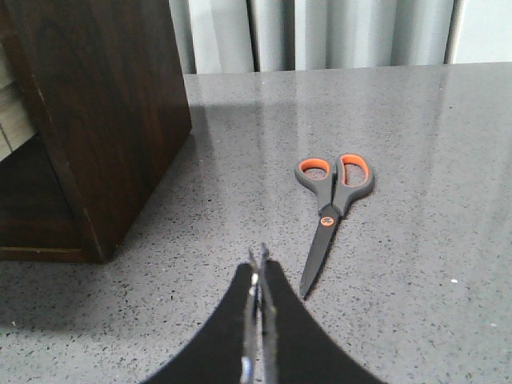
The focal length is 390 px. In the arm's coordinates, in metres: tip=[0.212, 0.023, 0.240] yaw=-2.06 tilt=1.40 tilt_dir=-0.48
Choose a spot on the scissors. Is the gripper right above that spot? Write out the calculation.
Scissors: at (331, 188)
Where the gripper would land: below the picture
Gap right in the picture ≈ 0.063 m
Gap up in the picture ≈ 0.232 m
Picture right, in the arm's axes = (cos(yaw), sin(yaw)) = (cos(-2.06), sin(-2.06)) = (-0.470, -0.883)
Picture up, in the arm's axes = (-sin(yaw), cos(yaw)) = (0.883, -0.470)
Move = gap right · picture right + gap up · picture up = 0.063 · (-0.470, -0.883) + 0.232 · (0.883, -0.470) = (0.175, -0.165) m
New position = tip + move = (0.212, 0.023) + (0.175, -0.165) = (0.387, -0.142) m
Length of the move = √(0.175² + (-0.165)²) = 0.241 m
Lined up (within 0.02 m)? 0.241 ≥ 0.02, so no
